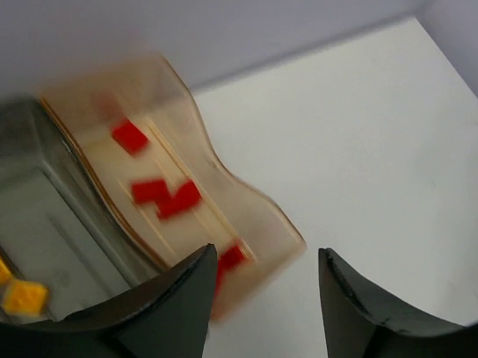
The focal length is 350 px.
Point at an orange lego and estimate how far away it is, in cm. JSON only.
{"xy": [24, 297], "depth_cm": 19.3}
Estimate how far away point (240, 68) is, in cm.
33.3
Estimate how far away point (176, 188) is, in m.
0.261
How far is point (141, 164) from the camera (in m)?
0.257
